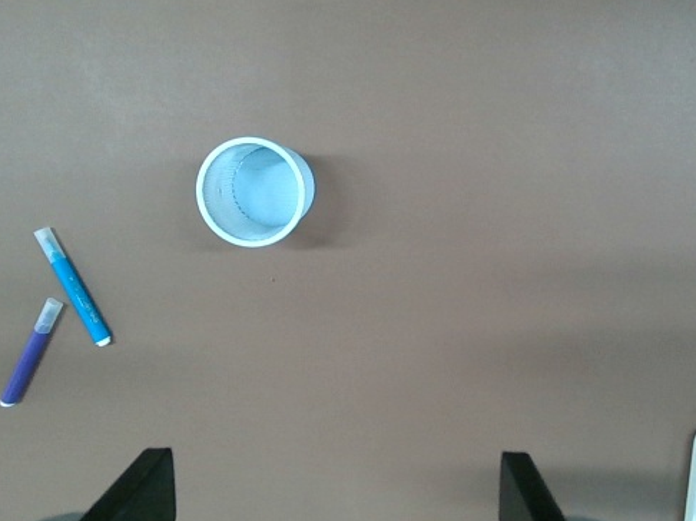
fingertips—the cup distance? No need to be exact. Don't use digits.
forty-two centimetres

